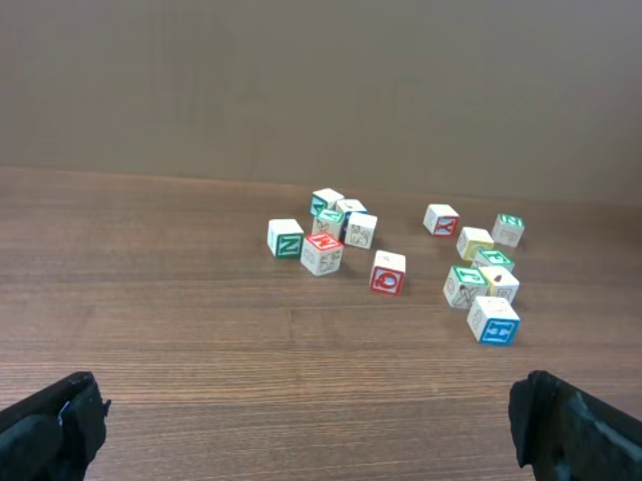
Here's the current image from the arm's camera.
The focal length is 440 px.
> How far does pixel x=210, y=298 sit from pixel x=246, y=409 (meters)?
0.122
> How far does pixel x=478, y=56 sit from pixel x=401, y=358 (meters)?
0.435
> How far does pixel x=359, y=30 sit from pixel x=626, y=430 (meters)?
0.552
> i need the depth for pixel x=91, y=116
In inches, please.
21.1
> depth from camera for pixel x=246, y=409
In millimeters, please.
288
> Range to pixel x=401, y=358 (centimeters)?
35.2
